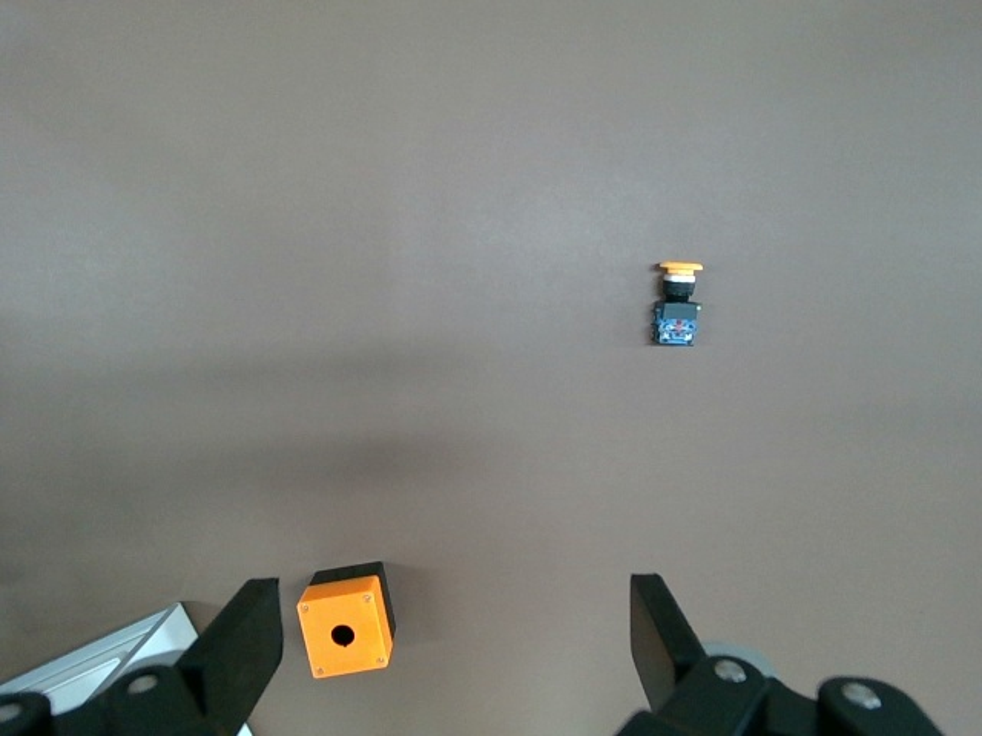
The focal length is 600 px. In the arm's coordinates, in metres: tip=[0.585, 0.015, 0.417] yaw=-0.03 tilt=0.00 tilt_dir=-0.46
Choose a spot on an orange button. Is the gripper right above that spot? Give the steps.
Orange button: pixel (677, 302)
Going straight down, the gripper lands at: (478, 380)
Gap right in the picture ≈ 0.187 m
Gap up in the picture ≈ 0.074 m
Picture right, in the arm's axes = (cos(yaw), sin(yaw)) = (cos(-0.03), sin(-0.03)) = (1.000, -0.030)
Picture up, in the arm's axes = (-sin(yaw), cos(yaw)) = (0.030, 1.000)
Move = gap right × picture right + gap up × picture up = 0.187 × (1.000, -0.030) + 0.074 × (0.030, 1.000) = (0.189, 0.068) m
New position = tip + move = (0.585, 0.015) + (0.189, 0.068) = (0.774, 0.083) m
Distance to move = √(0.189² + 0.068²) = 0.201 m
Lined up (within 0.02 m)? 0.201 ≥ 0.02, so no
